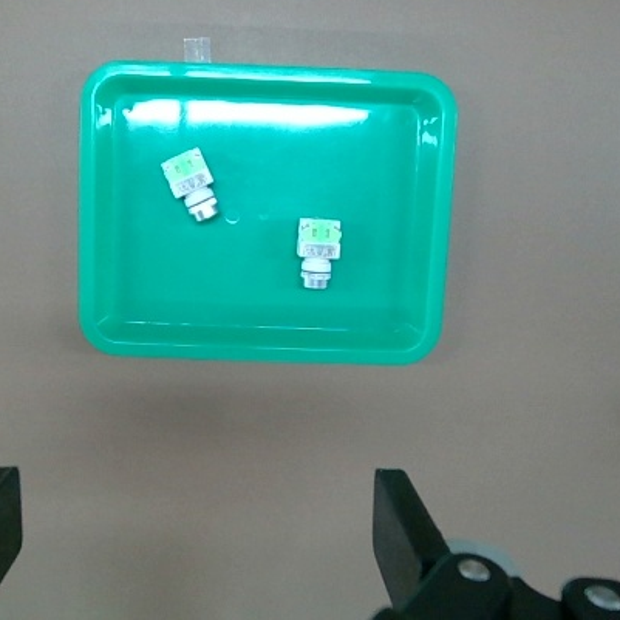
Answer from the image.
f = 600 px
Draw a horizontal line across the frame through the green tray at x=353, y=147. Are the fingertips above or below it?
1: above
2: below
2
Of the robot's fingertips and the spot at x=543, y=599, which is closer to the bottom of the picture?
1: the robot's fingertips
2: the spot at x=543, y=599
2
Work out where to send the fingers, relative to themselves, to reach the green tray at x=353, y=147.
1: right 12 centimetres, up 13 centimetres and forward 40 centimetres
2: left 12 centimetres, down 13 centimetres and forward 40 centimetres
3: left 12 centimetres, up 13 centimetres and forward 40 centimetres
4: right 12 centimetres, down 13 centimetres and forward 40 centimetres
1
